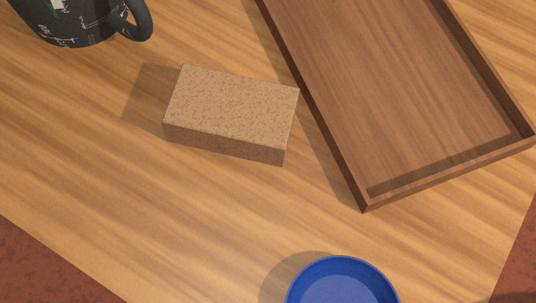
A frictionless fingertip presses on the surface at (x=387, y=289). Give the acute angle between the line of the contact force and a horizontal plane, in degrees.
34°
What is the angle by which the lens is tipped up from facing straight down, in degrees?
25°
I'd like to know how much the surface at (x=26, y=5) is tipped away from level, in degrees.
86°
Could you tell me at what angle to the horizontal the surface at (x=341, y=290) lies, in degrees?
0°
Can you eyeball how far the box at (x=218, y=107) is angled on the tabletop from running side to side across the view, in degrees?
13°
